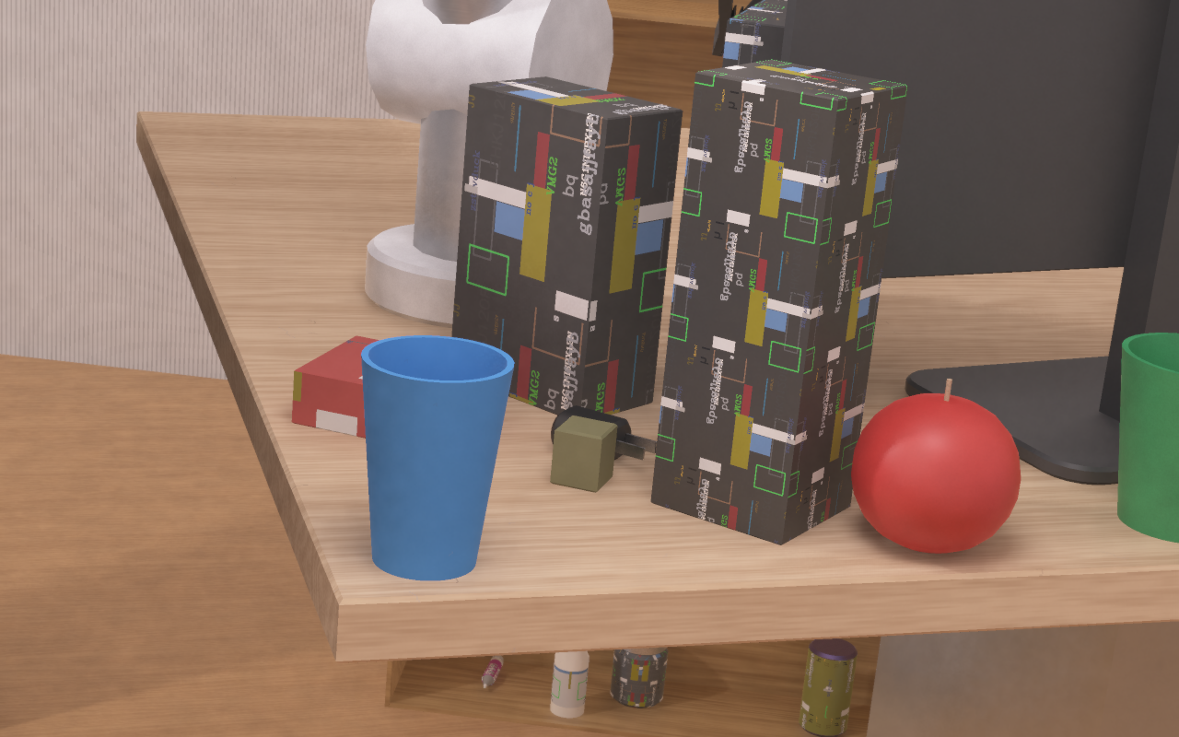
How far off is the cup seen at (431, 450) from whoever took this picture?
Depth: 84.4 centimetres.
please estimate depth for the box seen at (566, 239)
That's 106.5 centimetres.
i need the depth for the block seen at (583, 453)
Around 98.3 centimetres.
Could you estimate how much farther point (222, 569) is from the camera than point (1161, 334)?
My estimate is 207.8 centimetres.
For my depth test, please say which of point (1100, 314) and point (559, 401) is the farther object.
Point (1100, 314), by depth.
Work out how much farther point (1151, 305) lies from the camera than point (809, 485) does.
Around 15.9 centimetres, I think.
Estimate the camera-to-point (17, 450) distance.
350.1 centimetres, roughly.
